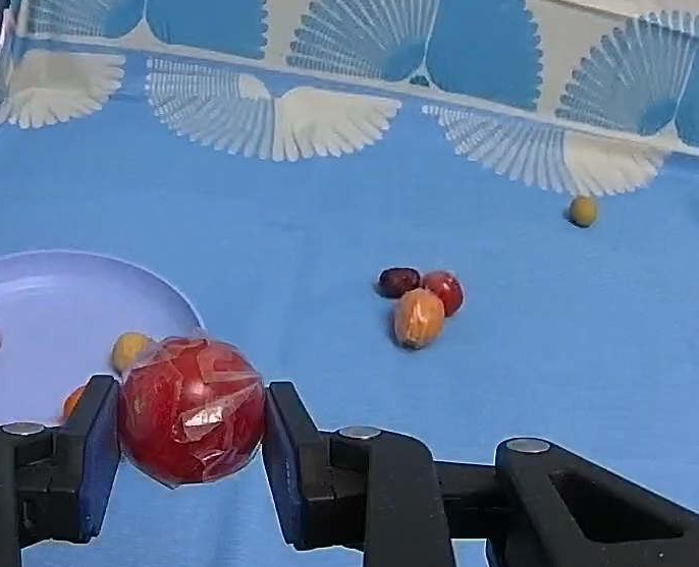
viewer distance to the surface at (191, 458): 12.7 centimetres
distance camera to the surface at (118, 245): 57.6 centimetres
measured depth of the surface at (125, 1): 75.7 centimetres
the surface at (683, 24) range from camera: 76.6 centimetres
the surface at (388, 377) depth estimate: 50.1 centimetres
farther item, the surface at (488, 146) vs the surface at (615, 498): The surface at (488, 146)
